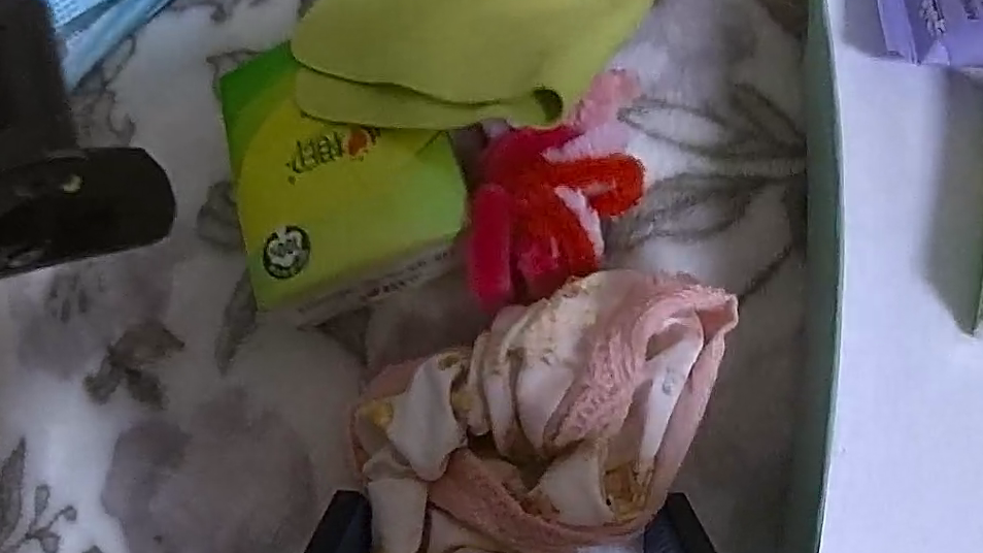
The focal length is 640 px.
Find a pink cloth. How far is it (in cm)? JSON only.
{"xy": [530, 447], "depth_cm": 10.5}
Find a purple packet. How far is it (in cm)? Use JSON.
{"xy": [958, 4], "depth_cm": 11.2}
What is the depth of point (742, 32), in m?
0.140
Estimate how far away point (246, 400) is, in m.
0.141
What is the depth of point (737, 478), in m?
0.122
